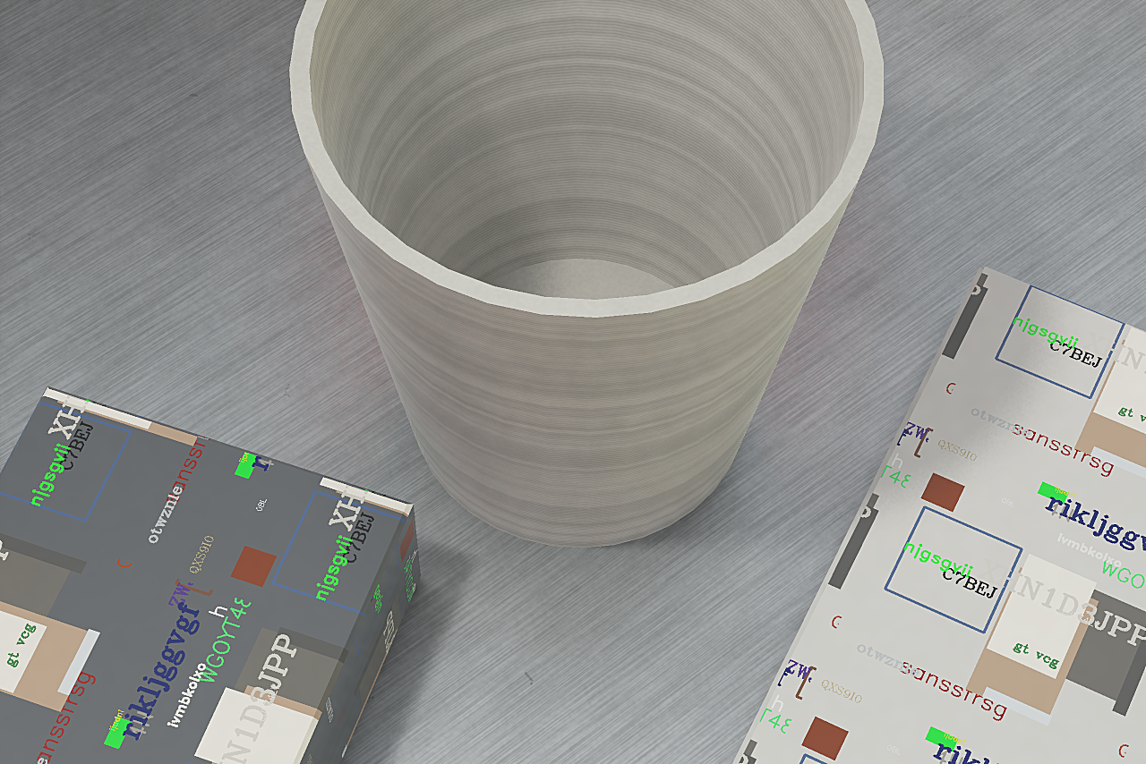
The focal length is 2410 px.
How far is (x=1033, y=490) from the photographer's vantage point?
1.400 feet

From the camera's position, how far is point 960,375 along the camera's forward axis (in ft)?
1.439

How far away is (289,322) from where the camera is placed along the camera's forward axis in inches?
18.02

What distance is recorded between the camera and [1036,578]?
1.371ft

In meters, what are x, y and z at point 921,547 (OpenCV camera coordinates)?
(0.061, 0.029, 0.421)

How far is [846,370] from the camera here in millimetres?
453

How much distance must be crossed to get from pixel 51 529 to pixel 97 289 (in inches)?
2.86

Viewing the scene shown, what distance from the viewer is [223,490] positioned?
1.332ft

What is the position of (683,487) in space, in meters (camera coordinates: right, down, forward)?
(0.019, 0.018, 0.419)

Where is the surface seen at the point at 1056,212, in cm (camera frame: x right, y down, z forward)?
(9.5, -3.3, 47.2)

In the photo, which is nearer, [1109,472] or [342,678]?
[342,678]

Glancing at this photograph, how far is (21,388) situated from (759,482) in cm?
13.8

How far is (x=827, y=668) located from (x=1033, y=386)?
0.069 metres

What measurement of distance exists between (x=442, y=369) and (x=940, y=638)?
10.2 cm

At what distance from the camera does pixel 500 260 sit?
17.92 inches

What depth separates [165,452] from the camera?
1.344 feet

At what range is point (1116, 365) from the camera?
0.440 meters

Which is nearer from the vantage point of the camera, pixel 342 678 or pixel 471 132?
pixel 342 678

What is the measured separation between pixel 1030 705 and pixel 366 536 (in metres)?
0.115

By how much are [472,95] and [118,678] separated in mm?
117
